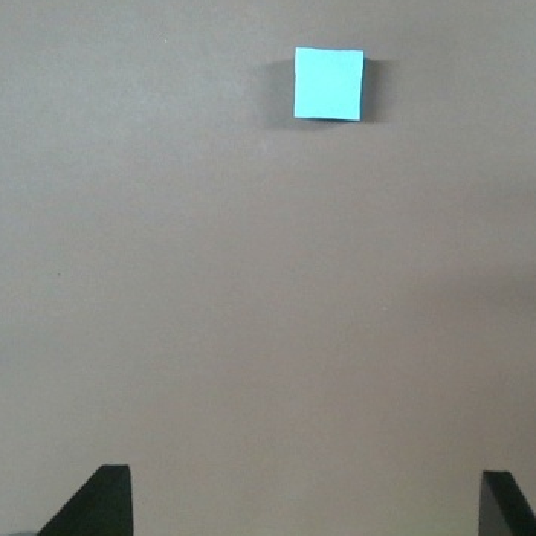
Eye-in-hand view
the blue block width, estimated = 6 centimetres
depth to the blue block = 54 centimetres
